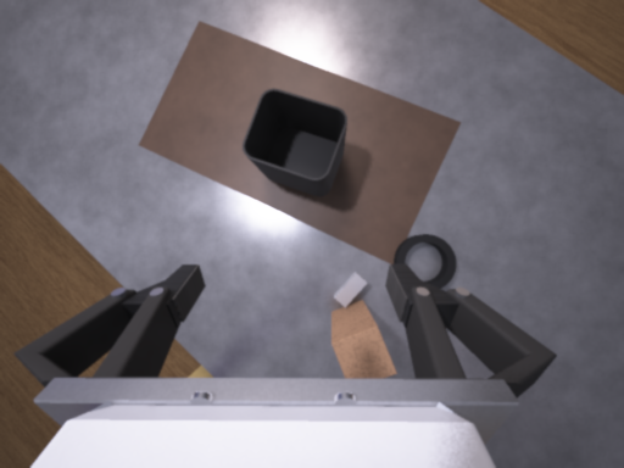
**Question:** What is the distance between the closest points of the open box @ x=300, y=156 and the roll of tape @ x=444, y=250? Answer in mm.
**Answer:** 176

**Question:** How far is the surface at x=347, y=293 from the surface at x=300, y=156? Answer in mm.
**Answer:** 292

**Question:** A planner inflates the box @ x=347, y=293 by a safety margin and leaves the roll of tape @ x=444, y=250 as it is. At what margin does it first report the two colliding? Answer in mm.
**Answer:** 61

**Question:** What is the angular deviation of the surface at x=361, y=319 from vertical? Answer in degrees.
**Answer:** 0

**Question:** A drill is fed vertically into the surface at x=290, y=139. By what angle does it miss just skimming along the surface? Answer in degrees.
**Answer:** 90

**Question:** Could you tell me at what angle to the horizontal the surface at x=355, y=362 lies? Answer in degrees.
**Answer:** 0

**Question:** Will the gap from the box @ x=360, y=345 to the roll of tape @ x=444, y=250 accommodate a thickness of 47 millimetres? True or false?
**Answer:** true

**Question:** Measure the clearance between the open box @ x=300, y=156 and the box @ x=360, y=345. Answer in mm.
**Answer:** 223

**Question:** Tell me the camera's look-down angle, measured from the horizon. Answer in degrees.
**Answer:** 84

